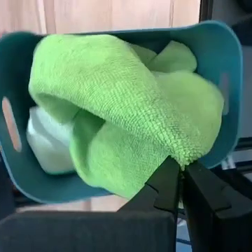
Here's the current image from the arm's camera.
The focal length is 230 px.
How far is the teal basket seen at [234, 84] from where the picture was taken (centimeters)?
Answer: 27.4 cm from the camera.
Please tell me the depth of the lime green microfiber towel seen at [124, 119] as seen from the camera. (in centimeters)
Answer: The lime green microfiber towel seen at [124, 119] sits about 11.8 cm away.
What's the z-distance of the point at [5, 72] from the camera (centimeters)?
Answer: Roughly 24.7 cm from the viewpoint.
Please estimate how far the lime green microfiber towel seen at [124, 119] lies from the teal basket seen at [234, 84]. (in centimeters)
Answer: About 21.6 cm.
